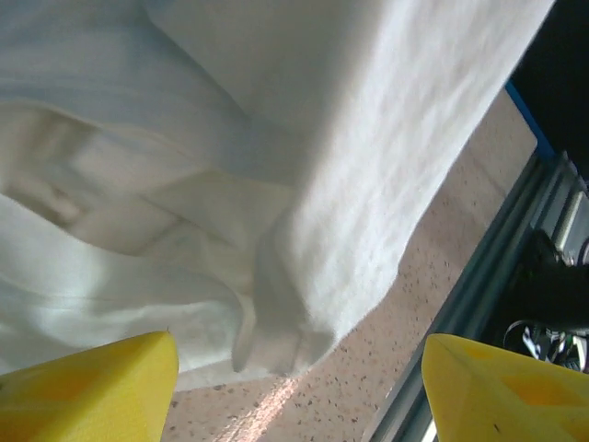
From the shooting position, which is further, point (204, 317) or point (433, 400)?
point (204, 317)

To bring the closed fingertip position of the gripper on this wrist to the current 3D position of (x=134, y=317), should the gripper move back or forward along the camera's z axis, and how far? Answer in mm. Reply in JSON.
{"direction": "forward", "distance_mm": 66}

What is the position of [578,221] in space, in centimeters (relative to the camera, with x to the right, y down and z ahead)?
(40.3, 0.1, 50.3)

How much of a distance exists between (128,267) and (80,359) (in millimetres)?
91

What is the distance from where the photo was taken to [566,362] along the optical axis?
0.374 m

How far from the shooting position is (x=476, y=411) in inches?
2.65

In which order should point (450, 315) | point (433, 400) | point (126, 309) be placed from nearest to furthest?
point (433, 400)
point (126, 309)
point (450, 315)

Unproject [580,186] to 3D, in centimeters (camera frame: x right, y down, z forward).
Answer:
(44.2, -5.3, 54.7)

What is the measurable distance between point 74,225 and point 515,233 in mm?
428

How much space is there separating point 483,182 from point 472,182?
2.3 cm

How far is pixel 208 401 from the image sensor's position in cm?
18.3

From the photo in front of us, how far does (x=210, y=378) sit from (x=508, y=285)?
31.5 cm

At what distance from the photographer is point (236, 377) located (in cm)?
19.2

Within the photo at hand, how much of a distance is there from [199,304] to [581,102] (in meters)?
0.608

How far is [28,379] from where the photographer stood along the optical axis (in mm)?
67

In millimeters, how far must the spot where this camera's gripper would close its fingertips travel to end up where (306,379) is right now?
137

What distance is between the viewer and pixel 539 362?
7.3 centimetres

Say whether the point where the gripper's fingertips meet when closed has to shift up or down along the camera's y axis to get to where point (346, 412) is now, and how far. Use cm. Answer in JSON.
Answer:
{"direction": "down", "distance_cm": 8.6}

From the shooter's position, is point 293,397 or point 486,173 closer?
point 293,397

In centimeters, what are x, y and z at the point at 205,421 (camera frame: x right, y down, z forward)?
(-4.5, 10.2, 18.0)

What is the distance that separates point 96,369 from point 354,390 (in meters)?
0.196

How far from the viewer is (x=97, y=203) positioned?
6.18 inches

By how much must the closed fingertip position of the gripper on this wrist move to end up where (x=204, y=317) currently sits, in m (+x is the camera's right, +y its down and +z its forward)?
(-0.044, 0.012, 0.078)

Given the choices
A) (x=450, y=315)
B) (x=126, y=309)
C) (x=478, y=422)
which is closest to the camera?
(x=478, y=422)

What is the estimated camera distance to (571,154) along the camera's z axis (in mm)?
548

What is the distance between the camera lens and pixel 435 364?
0.283 ft
